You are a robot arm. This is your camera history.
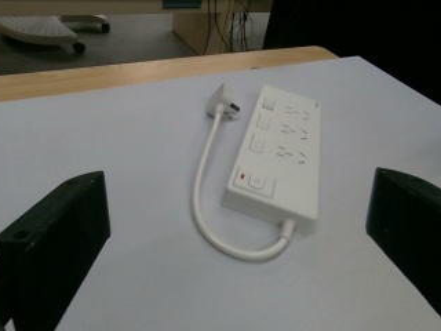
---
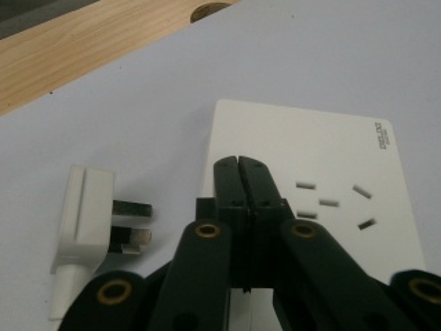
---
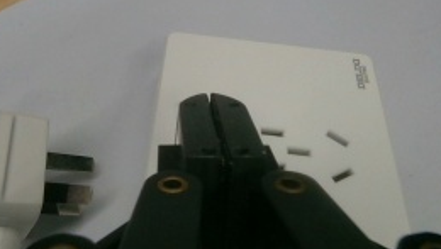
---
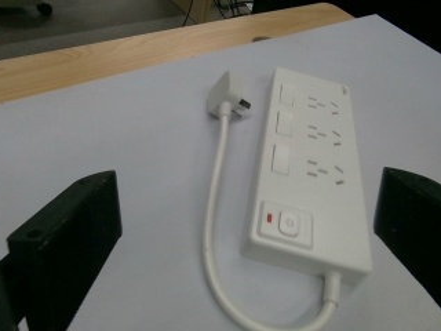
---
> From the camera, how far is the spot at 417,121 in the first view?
49.3 centimeters
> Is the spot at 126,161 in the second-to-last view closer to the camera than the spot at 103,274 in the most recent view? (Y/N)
Y
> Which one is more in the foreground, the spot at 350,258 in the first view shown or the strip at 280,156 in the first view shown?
the spot at 350,258 in the first view shown
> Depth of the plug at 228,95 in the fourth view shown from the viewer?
27.3 centimeters
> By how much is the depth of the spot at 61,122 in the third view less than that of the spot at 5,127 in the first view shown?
15.2 centimeters
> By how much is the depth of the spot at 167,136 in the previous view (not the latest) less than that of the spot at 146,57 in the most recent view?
26.7 centimeters
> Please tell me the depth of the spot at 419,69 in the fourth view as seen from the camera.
44.1 centimeters
